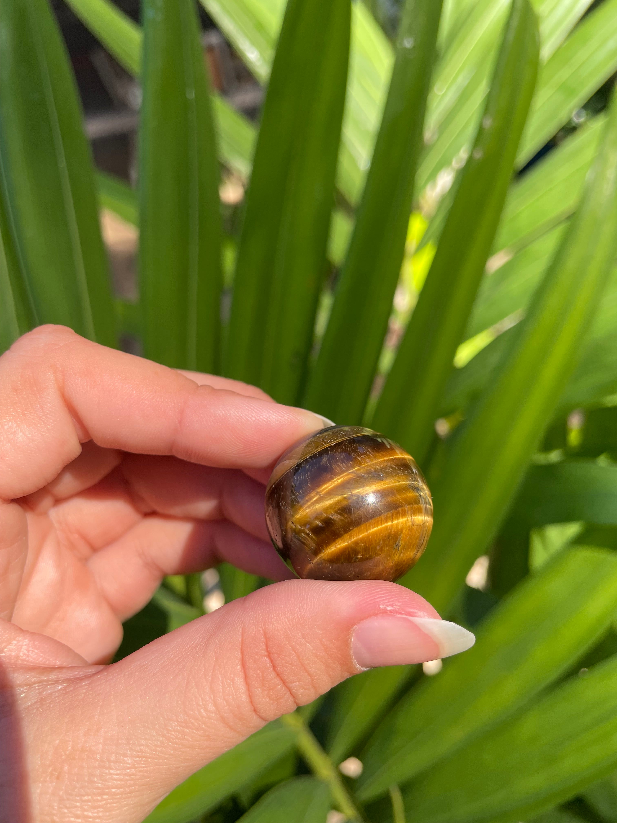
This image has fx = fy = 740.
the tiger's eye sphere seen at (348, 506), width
About 0.028 meters.
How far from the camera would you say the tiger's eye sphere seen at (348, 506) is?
About 0.120 meters.
